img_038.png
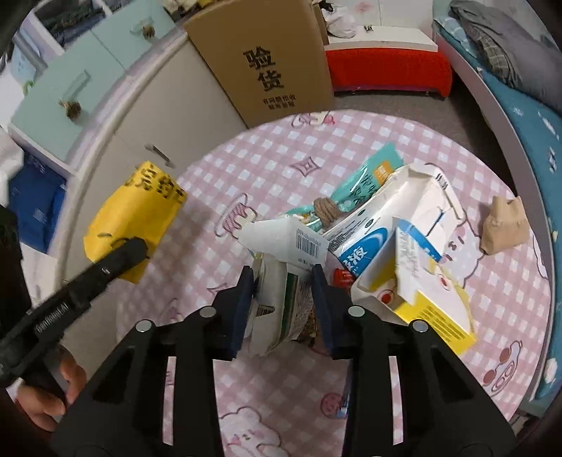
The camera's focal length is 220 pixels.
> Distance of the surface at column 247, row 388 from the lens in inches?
6.1 in
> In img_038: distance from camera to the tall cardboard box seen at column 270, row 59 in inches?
26.3 in
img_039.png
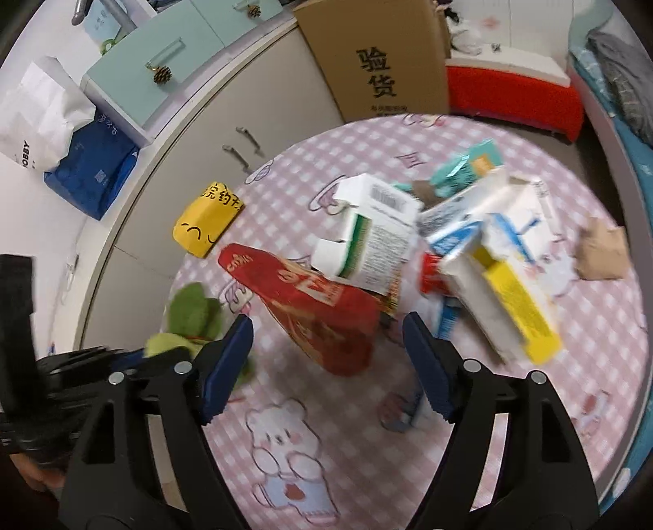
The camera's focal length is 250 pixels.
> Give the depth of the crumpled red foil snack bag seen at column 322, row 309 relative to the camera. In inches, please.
5.5 in
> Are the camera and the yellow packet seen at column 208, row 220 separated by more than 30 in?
no
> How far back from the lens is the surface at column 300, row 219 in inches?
10.4 in
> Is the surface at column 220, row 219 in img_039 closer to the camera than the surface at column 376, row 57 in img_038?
yes
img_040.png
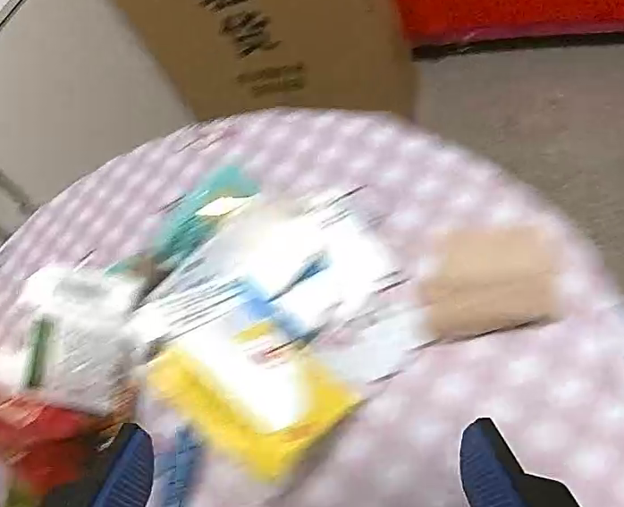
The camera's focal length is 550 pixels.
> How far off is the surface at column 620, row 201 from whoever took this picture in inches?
39.8 in
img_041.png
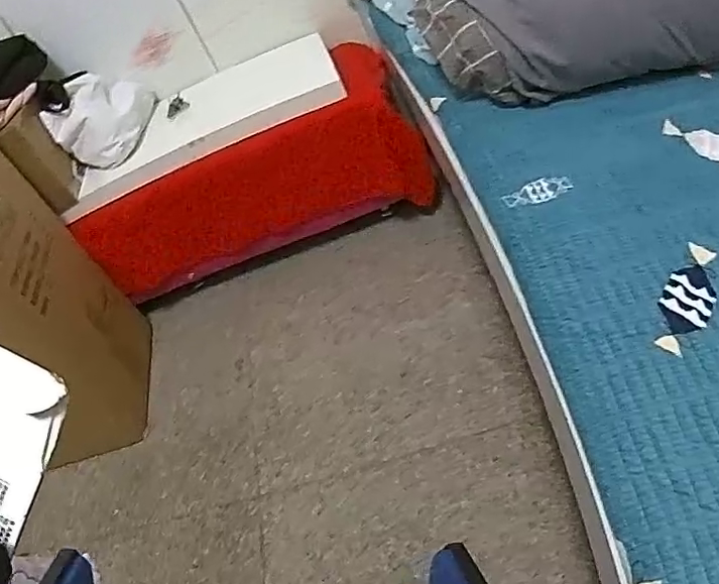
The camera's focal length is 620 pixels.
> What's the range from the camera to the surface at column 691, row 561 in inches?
17.9 in
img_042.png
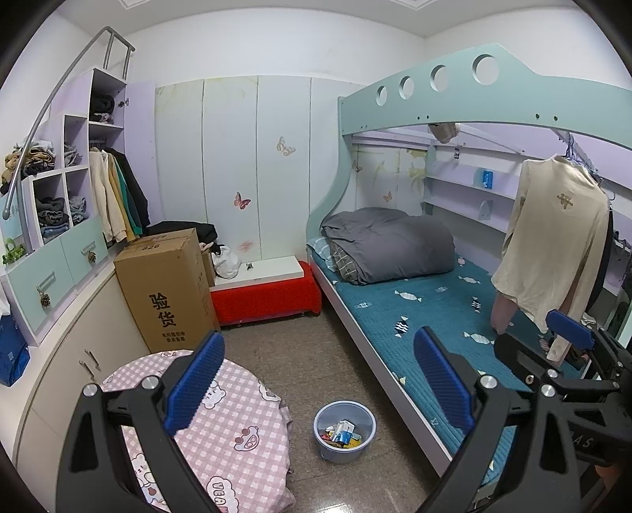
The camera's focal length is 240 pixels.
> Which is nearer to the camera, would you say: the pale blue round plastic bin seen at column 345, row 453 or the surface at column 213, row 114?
the pale blue round plastic bin seen at column 345, row 453
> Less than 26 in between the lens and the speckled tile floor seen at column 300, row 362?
no
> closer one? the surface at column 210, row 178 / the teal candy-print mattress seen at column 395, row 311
the teal candy-print mattress seen at column 395, row 311
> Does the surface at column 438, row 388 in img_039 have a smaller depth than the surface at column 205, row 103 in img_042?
yes
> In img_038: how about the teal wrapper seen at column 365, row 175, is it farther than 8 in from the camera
no
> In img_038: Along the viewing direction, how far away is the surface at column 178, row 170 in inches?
25.7 in
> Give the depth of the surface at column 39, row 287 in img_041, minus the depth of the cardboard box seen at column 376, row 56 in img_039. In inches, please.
16.3 in
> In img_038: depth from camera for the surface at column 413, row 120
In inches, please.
38.4 in
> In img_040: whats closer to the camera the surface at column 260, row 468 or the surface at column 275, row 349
the surface at column 260, row 468
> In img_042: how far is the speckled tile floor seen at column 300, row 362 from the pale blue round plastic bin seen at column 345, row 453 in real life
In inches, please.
29.5 in
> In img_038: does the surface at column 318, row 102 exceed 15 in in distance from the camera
yes
